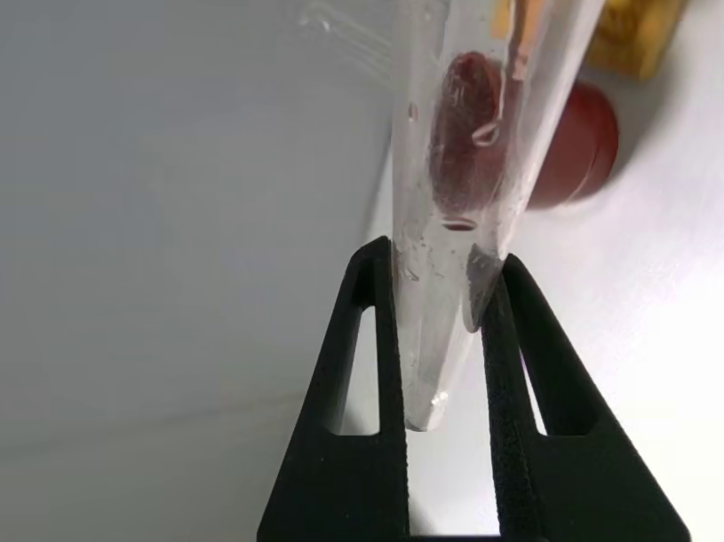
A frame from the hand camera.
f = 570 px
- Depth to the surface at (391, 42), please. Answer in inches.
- About 18.2 in
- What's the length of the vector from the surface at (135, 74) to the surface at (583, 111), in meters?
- About 0.294 m
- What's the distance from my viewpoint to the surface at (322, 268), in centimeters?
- About 55.7 cm
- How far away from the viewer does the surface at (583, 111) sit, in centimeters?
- About 29.2 cm
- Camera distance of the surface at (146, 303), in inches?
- About 19.4 in
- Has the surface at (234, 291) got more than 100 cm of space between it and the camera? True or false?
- False
